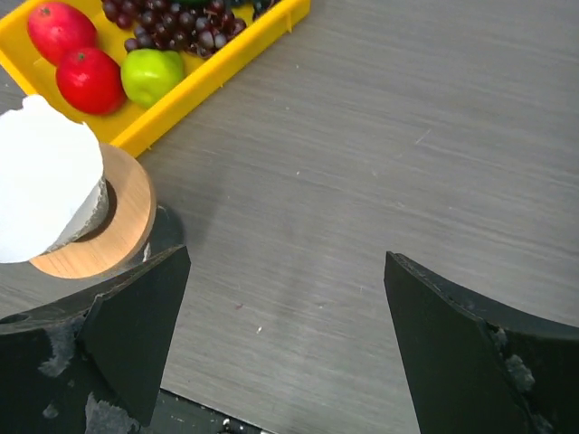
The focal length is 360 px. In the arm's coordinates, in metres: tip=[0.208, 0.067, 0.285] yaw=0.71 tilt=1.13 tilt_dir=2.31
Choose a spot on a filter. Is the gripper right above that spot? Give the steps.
Filter: at (41, 185)
Going straight down, the gripper lands at: (302, 291)
Gap right in the image ≈ -0.163 m
Gap up in the image ≈ 0.056 m
Image right, in the arm's axes = (cos(yaw), sin(yaw)) = (cos(0.71), sin(0.71)) = (0.758, 0.652)
Image up, in the arm's axes = (-sin(yaw), cos(yaw)) = (-0.652, 0.758)
Move = gap right × image right + gap up × image up = -0.163 × (0.758, 0.652) + 0.056 × (-0.652, 0.758) = (-0.160, -0.064) m
New position = tip + move = (0.208, 0.067) + (-0.160, -0.064) = (0.048, 0.003) m
Length of the move = √((-0.160)² + (-0.064)²) = 0.172 m
Lined up (within 0.02 m)? 0.172 ≥ 0.02, so no
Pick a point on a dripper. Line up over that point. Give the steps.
Dripper: at (88, 212)
Going straight down, the gripper lands at: (302, 291)
Gap right in the image ≈ -0.136 m
Gap up in the image ≈ 0.040 m
Image right, in the arm's axes = (cos(yaw), sin(yaw)) = (cos(0.71), sin(0.71)) = (0.758, 0.652)
Image up, in the arm's axes = (-sin(yaw), cos(yaw)) = (-0.652, 0.758)
Move = gap right × image right + gap up × image up = -0.136 × (0.758, 0.652) + 0.040 × (-0.652, 0.758) = (-0.129, -0.058) m
New position = tip + move = (0.208, 0.067) + (-0.129, -0.058) = (0.079, 0.009) m
Length of the move = √((-0.129)² + (-0.058)²) = 0.141 m
Already lined up (within 0.02 m)? 0.141 ≥ 0.02, so no
